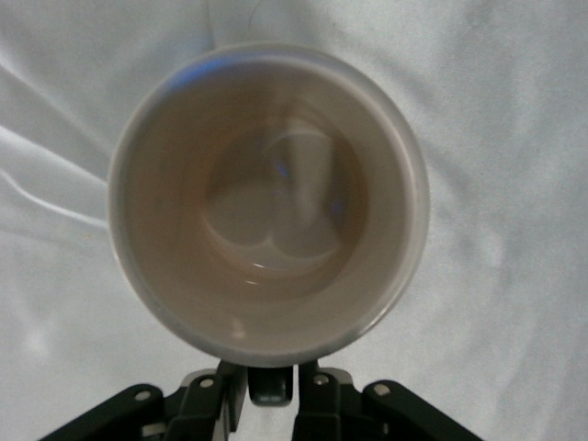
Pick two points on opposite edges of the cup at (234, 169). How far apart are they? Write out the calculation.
True span ≈ 9.7 cm
Edges: (154, 89), (381, 317)
Span in the image = √((381 - 154)² + (317 - 89)²) = 322 px
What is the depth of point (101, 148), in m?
0.184
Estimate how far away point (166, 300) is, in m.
0.109
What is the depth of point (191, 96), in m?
0.114
